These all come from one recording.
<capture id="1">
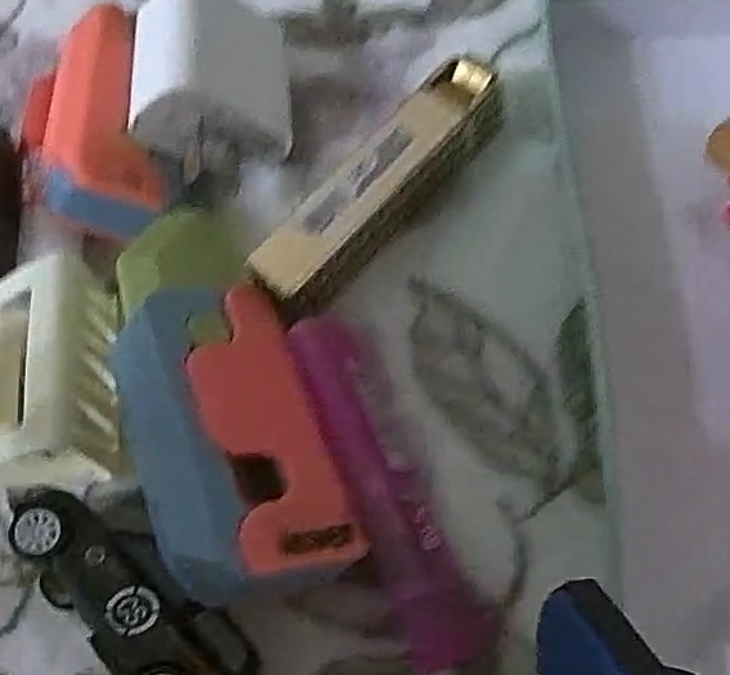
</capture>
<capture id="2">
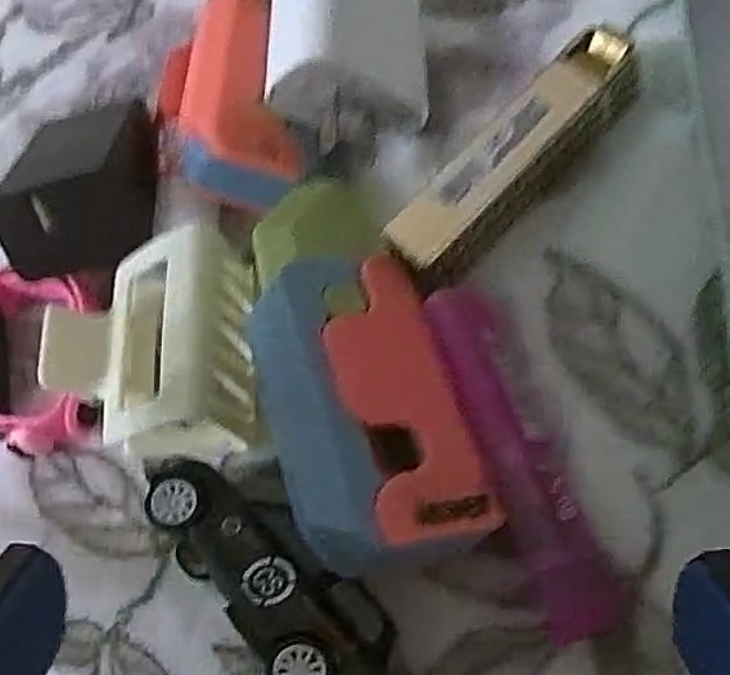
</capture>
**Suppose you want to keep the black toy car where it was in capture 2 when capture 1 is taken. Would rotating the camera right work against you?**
yes

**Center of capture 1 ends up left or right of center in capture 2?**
right

